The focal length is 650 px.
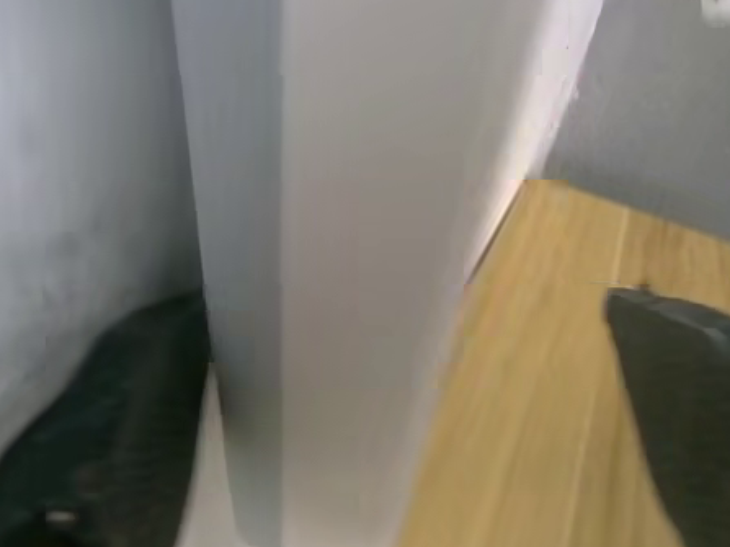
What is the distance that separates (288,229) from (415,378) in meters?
0.027

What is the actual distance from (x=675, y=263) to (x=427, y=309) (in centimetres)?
50.8

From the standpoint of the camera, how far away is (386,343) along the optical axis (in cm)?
7.8

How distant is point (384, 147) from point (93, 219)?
37 mm

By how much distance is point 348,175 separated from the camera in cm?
6.4

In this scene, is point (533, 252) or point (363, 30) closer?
point (363, 30)

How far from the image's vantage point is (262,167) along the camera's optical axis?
0.215 feet

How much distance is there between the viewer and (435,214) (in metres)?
0.067

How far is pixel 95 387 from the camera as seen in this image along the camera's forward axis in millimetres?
69

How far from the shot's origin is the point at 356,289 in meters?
0.073

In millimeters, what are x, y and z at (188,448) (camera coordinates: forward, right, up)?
(79, -22, -21)

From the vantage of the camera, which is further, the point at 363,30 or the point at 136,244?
the point at 136,244

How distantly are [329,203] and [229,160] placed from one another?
0.011 meters

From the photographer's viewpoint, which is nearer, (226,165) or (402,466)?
(226,165)

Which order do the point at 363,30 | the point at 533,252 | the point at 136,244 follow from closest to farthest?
1. the point at 363,30
2. the point at 136,244
3. the point at 533,252

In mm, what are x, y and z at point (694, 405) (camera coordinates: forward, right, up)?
(76, 39, -16)

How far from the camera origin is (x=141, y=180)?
0.261 ft

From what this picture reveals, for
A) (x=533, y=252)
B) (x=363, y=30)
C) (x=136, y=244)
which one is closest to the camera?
(x=363, y=30)

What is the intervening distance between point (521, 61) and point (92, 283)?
0.055 metres

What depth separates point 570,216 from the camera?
0.549 metres

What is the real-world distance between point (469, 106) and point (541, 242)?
47.0 centimetres

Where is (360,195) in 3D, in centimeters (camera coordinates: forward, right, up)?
(6.5, -0.1, 0.8)

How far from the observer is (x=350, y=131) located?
0.203 ft
